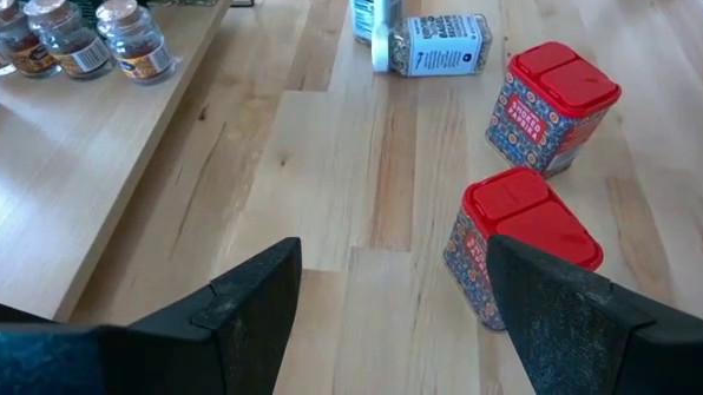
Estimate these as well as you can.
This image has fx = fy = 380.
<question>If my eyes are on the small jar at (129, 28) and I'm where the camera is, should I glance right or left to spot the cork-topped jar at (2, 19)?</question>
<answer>left</answer>
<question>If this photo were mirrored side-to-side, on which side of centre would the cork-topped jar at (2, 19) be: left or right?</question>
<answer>right</answer>
